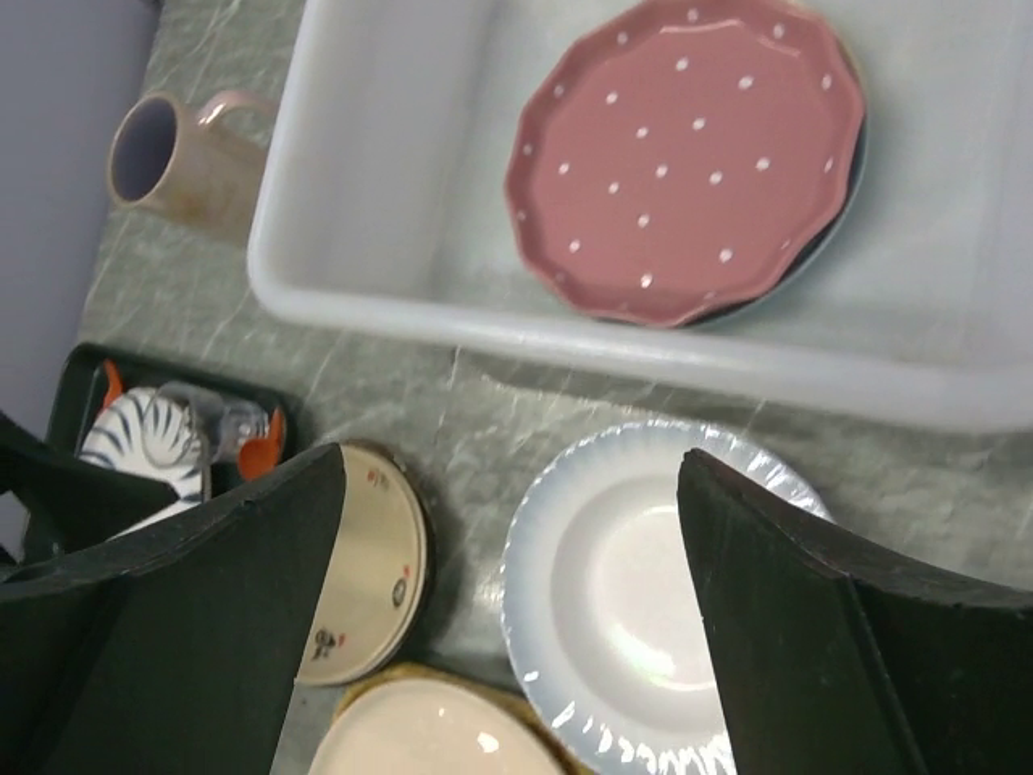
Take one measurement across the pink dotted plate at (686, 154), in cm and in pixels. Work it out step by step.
Actual size ≈ 19.4 cm
Edge pixels: (509, 163), (853, 163)
Size in the image = 853 - 509 = 344 px
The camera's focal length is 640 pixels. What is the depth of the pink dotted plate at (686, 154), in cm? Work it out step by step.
Depth = focal length × actual size / size in the image = 640 × 19.4 / 344 = 36.1 cm
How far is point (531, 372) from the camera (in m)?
0.408
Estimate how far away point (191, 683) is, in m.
0.084
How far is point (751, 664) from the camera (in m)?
0.099
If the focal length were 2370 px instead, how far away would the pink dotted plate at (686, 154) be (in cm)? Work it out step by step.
Depth = focal length × actual size / size in the image = 2370 × 19.4 / 344 = 133.7 cm
